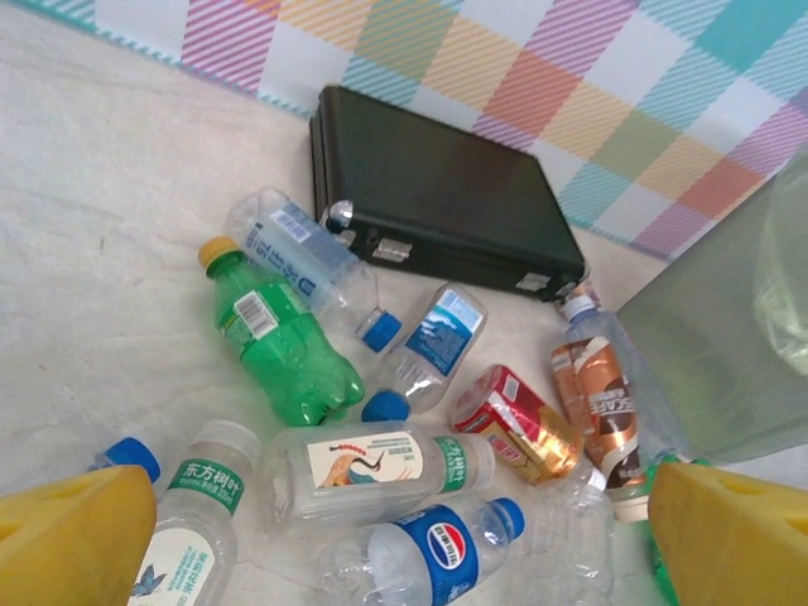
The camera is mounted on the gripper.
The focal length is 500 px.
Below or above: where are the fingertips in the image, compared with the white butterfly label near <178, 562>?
The fingertips appear above the white butterfly label near <178, 562> in the image.
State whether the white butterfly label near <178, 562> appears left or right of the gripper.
From what I can see, left.
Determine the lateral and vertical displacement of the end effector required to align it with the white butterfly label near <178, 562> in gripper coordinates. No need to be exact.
The gripper should go 10 cm to the left and 14 cm down.
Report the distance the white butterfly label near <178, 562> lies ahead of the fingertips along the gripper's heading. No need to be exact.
9 cm from the fingertips.
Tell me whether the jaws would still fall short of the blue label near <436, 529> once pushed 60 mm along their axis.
yes
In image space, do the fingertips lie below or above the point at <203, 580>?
The fingertips appear above the point at <203, 580> in the shot.
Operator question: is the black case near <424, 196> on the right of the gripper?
yes
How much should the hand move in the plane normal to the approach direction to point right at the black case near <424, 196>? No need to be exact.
The sideways and vertical offset from the gripper's axis to the black case near <424, 196> is 3 cm to the right and 4 cm down.
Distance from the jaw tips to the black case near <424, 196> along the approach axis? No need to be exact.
That'd be 41 cm.
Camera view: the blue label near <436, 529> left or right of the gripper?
The answer is right.
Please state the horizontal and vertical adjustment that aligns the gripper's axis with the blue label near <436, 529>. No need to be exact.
The alignment correction needed for the blue label near <436, 529> in the end effector's frame is 2 cm to the right and 18 cm down.
